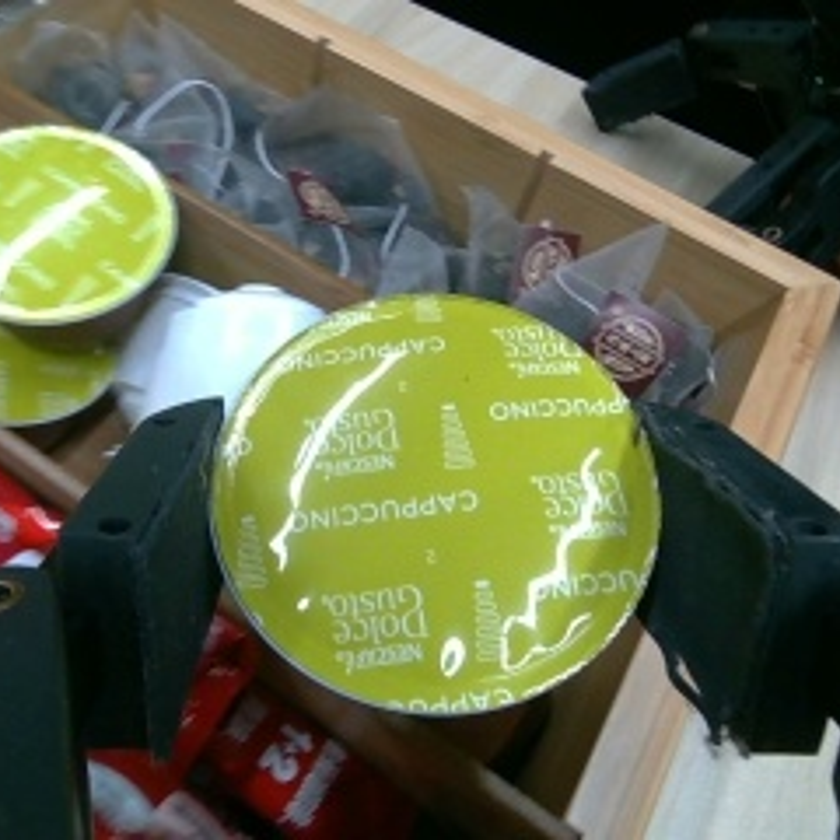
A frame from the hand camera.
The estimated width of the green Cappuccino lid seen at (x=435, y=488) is 49 millimeters.
